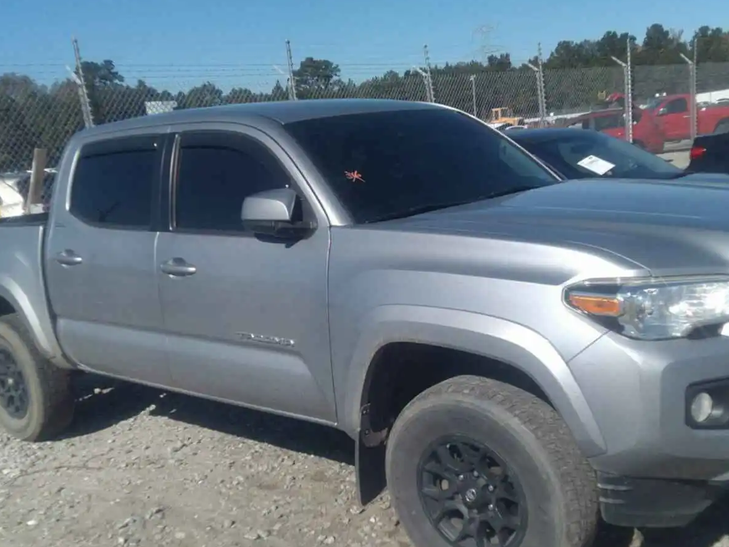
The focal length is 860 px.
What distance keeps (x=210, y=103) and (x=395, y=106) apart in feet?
25.3

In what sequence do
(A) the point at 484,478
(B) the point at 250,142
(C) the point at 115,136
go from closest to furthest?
(A) the point at 484,478 → (B) the point at 250,142 → (C) the point at 115,136

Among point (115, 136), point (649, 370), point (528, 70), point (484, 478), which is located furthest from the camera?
point (528, 70)

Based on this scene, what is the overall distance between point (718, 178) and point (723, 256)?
5.44 ft

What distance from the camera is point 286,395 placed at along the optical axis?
393cm

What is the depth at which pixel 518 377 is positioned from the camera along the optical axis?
10.7 ft

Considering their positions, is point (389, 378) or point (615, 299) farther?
point (389, 378)

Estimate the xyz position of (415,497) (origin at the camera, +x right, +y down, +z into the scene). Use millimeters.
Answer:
(206, 908, 3450)

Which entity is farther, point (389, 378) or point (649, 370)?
point (389, 378)

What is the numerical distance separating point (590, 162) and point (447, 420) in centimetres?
500

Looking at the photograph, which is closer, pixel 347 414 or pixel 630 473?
pixel 630 473

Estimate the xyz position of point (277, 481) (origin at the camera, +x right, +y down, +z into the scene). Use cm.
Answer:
(-47, 113, 463)

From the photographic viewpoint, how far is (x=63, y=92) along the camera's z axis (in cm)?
1063

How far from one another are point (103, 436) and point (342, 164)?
2855 mm

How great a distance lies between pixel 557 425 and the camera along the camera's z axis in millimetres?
3035

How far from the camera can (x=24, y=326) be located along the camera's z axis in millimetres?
5453

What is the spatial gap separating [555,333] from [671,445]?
1.71 feet

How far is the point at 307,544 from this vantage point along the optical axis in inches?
154

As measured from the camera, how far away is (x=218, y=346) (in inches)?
164

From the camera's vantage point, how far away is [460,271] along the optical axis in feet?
10.4

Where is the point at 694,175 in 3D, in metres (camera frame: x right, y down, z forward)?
(1.80, -0.53, 4.69)

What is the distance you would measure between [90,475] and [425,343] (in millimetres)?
2727

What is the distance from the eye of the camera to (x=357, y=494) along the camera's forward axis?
12.6 ft
